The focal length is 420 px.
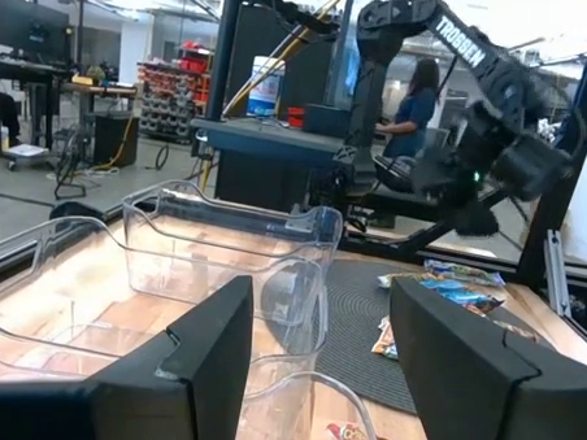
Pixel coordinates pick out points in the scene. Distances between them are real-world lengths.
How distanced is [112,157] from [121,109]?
45.9 centimetres

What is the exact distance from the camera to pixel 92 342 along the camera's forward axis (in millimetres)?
330

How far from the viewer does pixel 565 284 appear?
626mm

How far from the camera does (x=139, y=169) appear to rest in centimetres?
335.3

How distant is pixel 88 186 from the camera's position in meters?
2.837

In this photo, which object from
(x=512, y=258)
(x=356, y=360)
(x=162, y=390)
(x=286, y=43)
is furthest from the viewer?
(x=286, y=43)

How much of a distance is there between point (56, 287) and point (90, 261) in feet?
0.188

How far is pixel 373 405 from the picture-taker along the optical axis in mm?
336

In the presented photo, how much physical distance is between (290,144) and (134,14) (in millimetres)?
3835

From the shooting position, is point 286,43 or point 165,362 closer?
point 165,362

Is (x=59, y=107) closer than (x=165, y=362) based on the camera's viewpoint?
No

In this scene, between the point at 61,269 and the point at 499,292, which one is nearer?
the point at 61,269

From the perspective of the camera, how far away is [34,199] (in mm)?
2644

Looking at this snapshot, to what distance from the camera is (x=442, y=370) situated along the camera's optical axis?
0.257 feet

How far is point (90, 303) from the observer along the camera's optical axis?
0.373 m

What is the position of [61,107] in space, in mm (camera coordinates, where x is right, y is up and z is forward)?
(-1905, 928, 3389)

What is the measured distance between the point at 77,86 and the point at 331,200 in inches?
122.52

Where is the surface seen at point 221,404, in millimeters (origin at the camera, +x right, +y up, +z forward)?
(-13, -33, 75)

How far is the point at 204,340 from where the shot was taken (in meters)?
0.070

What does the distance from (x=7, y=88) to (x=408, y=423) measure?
4.018 meters

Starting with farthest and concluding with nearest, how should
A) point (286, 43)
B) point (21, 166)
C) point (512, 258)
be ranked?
point (21, 166) → point (286, 43) → point (512, 258)

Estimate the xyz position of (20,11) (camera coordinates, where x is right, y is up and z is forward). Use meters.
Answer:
(-1.959, 1.498, 2.937)

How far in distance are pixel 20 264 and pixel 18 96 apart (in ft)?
12.081
